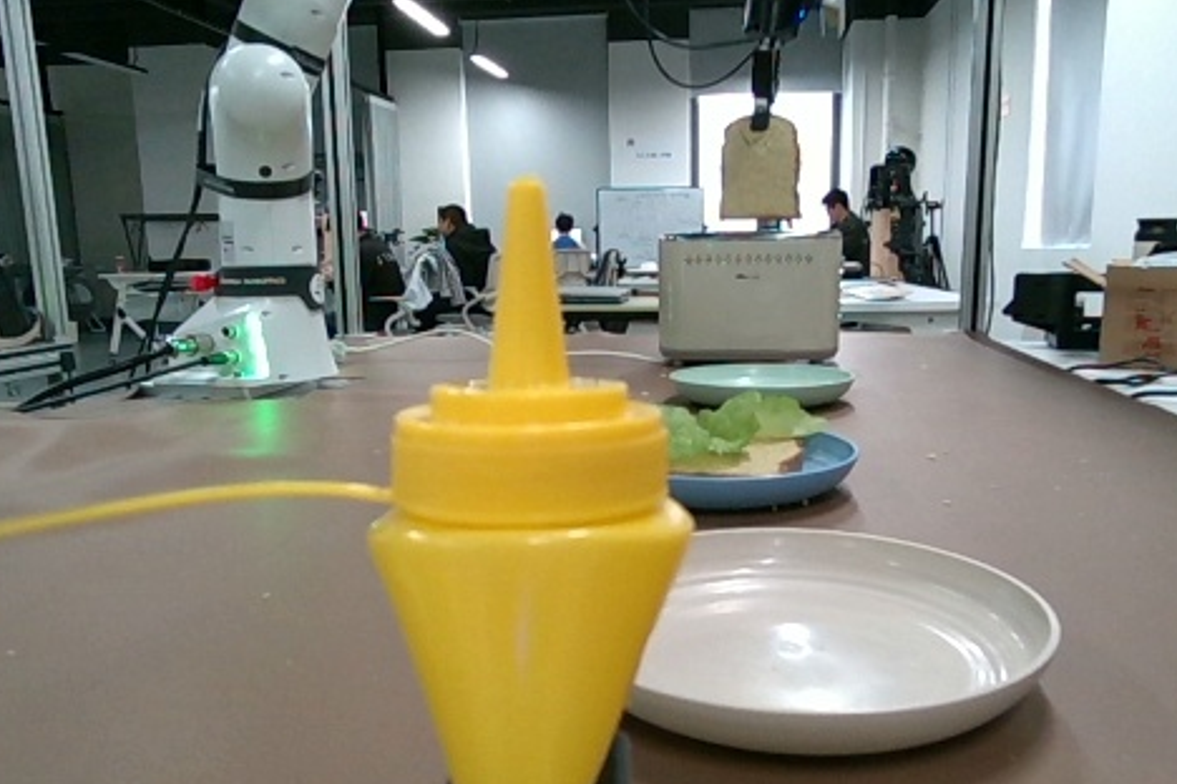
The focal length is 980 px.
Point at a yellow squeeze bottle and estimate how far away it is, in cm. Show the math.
Location: (534, 508)
Endpoints: (378, 567), (641, 643)
Span in the image = √((641 - 378)² + (643 - 567)²) = 274 px
True span ≈ 3.6 cm
Distance from the camera = focal length × true span / span in the image = 980 × 3.6 / 274 = 12.9 cm
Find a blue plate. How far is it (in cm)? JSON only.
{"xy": [795, 483], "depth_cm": 61.1}
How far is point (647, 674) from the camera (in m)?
0.368
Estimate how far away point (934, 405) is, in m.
1.004
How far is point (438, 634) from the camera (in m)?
0.124
